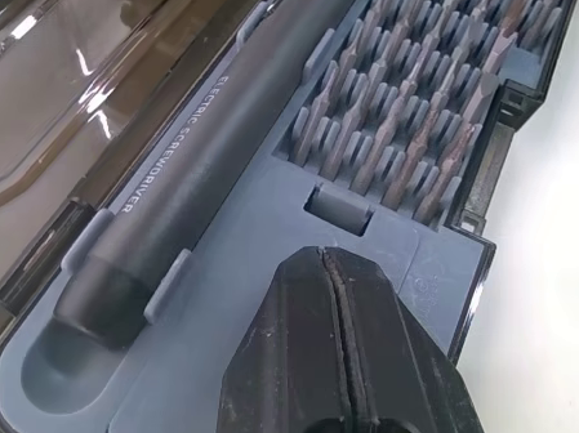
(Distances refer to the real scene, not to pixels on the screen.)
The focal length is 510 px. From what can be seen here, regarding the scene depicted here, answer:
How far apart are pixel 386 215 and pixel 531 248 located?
0.035m

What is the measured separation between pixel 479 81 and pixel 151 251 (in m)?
0.103

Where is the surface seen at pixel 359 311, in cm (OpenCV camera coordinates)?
(1.0, 1.4, 7.4)

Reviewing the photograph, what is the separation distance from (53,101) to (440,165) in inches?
3.99

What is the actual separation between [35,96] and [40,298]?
6.0cm

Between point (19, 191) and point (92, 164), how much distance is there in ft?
0.059

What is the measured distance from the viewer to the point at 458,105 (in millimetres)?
146

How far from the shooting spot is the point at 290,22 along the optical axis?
0.468 feet

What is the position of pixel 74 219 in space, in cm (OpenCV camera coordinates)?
(-4.6, 0.1, 10.6)

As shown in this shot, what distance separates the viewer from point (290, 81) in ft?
0.449

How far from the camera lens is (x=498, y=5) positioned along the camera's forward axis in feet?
0.511

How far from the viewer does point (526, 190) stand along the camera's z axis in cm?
12.6

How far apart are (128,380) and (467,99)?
11.4 centimetres

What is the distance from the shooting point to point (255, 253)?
0.113 metres

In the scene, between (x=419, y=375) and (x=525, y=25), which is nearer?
(x=419, y=375)

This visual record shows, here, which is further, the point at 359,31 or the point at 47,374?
the point at 359,31

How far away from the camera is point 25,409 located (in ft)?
0.315

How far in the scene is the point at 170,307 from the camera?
107 mm

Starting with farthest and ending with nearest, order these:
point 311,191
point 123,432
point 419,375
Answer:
point 311,191 → point 123,432 → point 419,375

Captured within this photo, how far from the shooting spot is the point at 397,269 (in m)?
0.118

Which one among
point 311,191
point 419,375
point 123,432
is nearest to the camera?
point 419,375

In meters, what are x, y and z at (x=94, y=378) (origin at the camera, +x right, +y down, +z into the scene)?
(-0.040, 0.033, 0.102)

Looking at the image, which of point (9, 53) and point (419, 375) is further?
point (9, 53)
